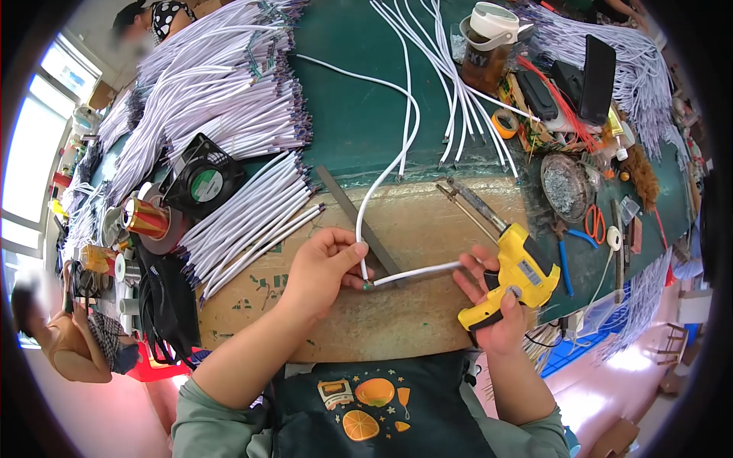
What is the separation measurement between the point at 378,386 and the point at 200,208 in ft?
1.29

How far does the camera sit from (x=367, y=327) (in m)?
0.32

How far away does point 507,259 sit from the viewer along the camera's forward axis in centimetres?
20.9

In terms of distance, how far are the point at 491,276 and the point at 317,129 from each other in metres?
0.36

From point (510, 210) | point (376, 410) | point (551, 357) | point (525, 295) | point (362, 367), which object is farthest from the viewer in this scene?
point (551, 357)

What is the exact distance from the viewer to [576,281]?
0.29 metres

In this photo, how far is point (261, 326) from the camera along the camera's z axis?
241 mm

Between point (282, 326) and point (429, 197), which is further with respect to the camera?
point (429, 197)

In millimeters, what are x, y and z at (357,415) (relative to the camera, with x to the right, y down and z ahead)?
(-4, 208, 202)

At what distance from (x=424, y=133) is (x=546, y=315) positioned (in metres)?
0.38

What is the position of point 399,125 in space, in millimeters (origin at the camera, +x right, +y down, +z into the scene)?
(66, -178, 373)

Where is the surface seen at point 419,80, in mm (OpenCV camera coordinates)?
(117, -296, 389)

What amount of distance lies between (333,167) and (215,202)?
0.22m

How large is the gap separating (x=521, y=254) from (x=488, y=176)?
0.19 meters

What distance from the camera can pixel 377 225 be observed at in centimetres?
34.2

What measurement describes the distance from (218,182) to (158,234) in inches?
6.50

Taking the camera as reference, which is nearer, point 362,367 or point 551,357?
point 362,367

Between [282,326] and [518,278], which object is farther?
[282,326]

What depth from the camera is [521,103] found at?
304 millimetres

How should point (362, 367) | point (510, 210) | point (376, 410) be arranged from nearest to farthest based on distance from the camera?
point (376, 410) < point (362, 367) < point (510, 210)

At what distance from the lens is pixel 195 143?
28.4cm

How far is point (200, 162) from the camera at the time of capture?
31.5cm

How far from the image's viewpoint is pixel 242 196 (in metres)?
0.35
